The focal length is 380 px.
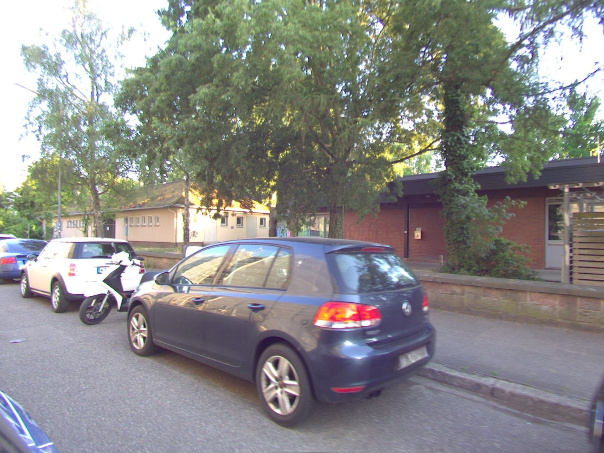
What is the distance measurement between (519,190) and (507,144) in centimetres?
459

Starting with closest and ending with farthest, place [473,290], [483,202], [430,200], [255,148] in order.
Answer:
1. [473,290]
2. [483,202]
3. [255,148]
4. [430,200]

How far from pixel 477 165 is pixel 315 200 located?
15.4 ft

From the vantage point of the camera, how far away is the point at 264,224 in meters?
34.8

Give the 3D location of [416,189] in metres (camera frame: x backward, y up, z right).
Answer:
(-17.48, 1.70, 5.40)

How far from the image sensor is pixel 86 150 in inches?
912

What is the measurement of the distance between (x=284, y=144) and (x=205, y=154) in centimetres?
278

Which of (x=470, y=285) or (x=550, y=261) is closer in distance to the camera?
(x=470, y=285)

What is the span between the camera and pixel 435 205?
69.1 feet

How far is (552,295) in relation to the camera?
5528mm

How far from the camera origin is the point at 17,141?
22.2 meters

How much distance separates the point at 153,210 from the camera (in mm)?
31275

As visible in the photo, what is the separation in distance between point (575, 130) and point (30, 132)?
25.9m

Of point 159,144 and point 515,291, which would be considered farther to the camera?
point 159,144

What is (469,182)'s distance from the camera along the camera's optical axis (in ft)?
34.5

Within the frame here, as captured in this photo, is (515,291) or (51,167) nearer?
(515,291)

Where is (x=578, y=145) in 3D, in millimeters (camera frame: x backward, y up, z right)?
(-7539, 1618, 5660)

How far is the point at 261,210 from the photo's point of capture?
34171 mm

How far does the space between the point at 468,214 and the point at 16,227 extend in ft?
185

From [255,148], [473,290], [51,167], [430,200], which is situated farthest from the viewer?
[51,167]

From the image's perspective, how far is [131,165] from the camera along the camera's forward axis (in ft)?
70.4

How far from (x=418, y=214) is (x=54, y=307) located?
18.4 metres

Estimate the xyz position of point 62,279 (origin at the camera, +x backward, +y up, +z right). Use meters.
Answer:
(-7.18, -0.96, -4.47)
